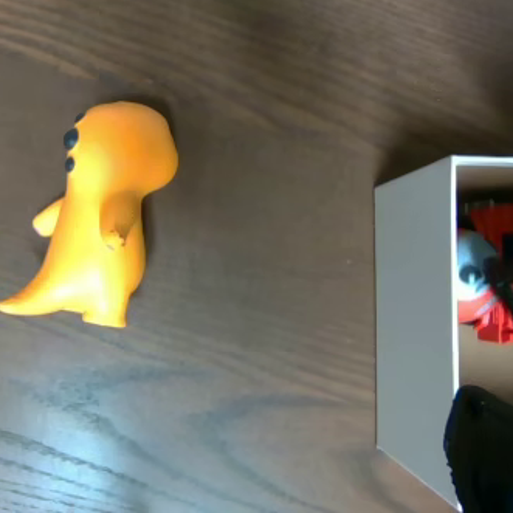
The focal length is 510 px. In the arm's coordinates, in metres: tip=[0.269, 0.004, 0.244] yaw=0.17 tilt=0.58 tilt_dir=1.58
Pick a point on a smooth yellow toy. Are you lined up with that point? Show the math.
Smooth yellow toy: pixel (121, 163)
Going straight down, the gripper lands at: (161, 324)
Error right in the image ≈ -0.027 m
Error up in the image ≈ 0.097 m
Image right, in the arm's axes = (cos(yaw), sin(yaw)) = (cos(0.17), sin(0.17)) = (0.986, 0.169)
Image up, in the arm's axes = (-sin(yaw), cos(yaw)) = (-0.169, 0.986)
Move = error right × image right + error up × image up = -0.027 × (0.986, 0.169) + 0.097 × (-0.169, 0.986) = (-0.043, 0.091) m
Target = tip + move = (0.269, 0.004) + (-0.043, 0.091) = (0.226, 0.095) m
Distance to move = √((-0.043)² + 0.091²) = 0.101 m
Lined up (within 0.02 m)? 0.101 ≥ 0.02, so no
